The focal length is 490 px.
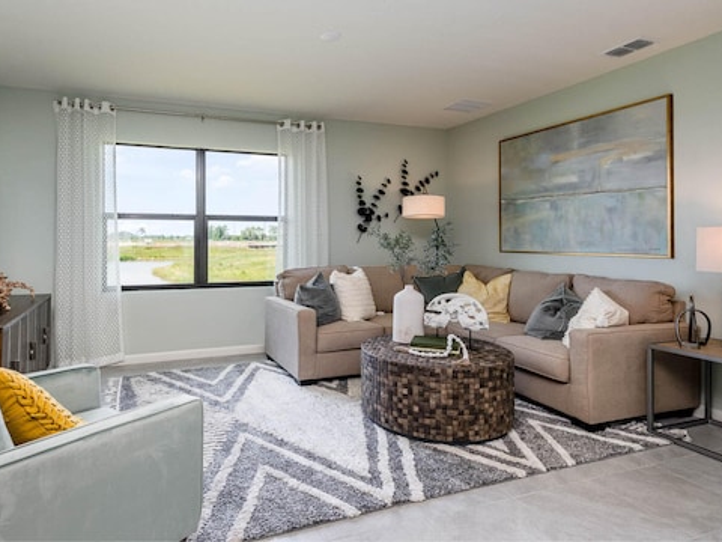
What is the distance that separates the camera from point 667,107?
3552 millimetres

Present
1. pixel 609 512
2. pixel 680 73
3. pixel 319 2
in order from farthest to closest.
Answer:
pixel 680 73 > pixel 319 2 > pixel 609 512

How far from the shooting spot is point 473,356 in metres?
2.98

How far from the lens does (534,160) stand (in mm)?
4636

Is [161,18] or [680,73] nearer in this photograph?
[161,18]

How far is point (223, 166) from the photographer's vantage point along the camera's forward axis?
4860mm

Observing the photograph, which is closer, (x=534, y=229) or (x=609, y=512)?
(x=609, y=512)

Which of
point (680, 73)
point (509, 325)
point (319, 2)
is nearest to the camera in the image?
point (319, 2)

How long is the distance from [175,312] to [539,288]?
10.8 feet

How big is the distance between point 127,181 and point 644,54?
14.1 feet

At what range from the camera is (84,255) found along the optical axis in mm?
4119

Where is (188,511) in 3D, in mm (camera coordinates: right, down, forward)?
(-553, 767, 1543)

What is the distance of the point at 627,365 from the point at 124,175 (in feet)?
14.1

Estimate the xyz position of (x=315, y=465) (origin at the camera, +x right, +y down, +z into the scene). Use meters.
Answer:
(-0.23, 0.98, 2.47)

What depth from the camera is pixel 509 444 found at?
9.17 ft

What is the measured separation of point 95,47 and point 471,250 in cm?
400

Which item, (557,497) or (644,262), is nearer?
(557,497)

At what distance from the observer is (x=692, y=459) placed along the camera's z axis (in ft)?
8.91

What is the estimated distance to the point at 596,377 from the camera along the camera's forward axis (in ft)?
9.90

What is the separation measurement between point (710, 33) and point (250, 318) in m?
4.21

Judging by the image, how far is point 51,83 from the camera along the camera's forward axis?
3.89 metres

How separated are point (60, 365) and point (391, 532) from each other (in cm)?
343

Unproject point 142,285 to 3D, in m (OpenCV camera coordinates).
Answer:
(-2.07, 0.13, 4.52)
